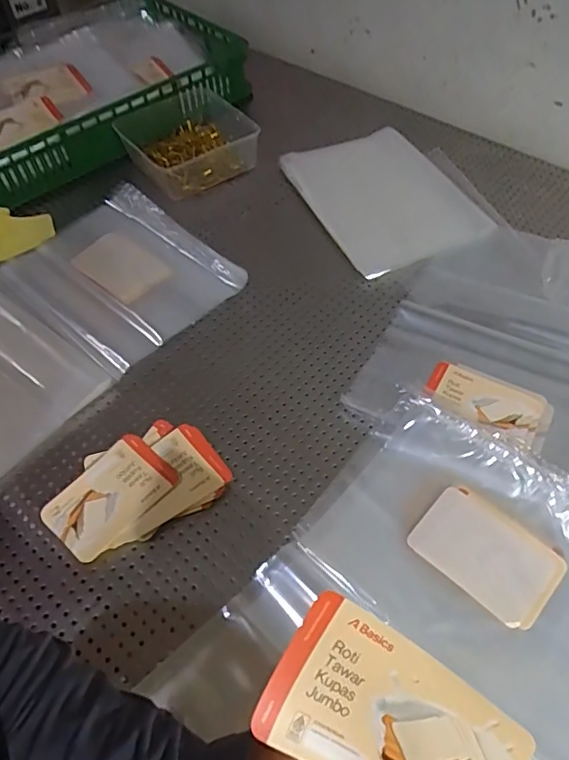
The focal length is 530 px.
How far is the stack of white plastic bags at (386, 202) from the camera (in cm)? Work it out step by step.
Edges: (279, 159), (495, 227)
True size ≈ 37.2 cm
Size in the image = √((495 - 279)² + (227 - 159)²) = 226 px
Depth = focal length × true size / size in the image = 530 × 37.2 / 226 = 87.2 cm
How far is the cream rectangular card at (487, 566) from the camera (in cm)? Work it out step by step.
Edges: (430, 507), (548, 601)
True size ≈ 15.5 cm
Size in the image = √((548 - 430)² + (601 - 507)²) = 151 px
Depth = focal length × true size / size in the image = 530 × 15.5 / 151 = 54.4 cm
